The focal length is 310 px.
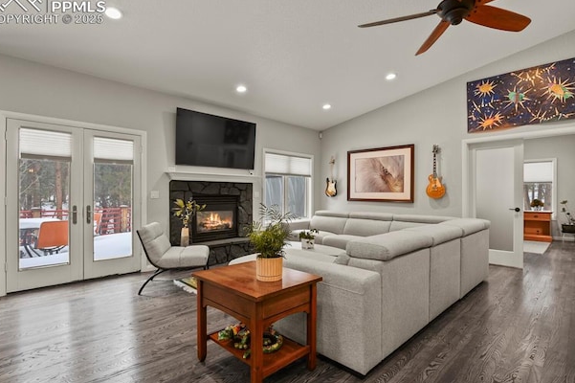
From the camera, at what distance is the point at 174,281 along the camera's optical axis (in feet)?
13.6

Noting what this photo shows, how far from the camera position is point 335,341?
2.10 meters

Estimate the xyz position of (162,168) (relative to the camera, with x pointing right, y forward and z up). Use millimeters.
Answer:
(-1934, 4875, 361)

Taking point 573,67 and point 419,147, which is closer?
point 573,67

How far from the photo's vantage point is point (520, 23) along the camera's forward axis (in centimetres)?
244

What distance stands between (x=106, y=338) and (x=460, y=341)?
9.47ft

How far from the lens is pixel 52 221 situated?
394 centimetres

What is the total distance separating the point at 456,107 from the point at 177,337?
5.50 meters

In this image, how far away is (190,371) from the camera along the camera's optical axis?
209 centimetres

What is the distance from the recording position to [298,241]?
18.7 ft

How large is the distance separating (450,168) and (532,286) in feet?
7.53

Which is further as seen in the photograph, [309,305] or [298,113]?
[298,113]

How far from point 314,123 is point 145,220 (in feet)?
13.3

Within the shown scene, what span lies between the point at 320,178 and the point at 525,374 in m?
5.83

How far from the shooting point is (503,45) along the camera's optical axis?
4.60 m

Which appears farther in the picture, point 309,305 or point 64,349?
point 64,349

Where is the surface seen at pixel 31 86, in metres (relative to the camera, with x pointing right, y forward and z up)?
(-3.04, 3.77, 1.24)

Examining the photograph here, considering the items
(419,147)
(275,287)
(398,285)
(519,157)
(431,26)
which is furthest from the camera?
(419,147)

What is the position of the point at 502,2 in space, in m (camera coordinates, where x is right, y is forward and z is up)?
(2.47, 3.58, 2.17)

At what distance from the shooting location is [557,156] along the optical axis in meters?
7.55

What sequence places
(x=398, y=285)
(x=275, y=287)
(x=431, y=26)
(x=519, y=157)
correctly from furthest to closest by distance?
(x=519, y=157), (x=431, y=26), (x=398, y=285), (x=275, y=287)

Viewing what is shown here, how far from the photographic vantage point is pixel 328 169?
24.6 feet

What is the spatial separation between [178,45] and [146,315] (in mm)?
2928
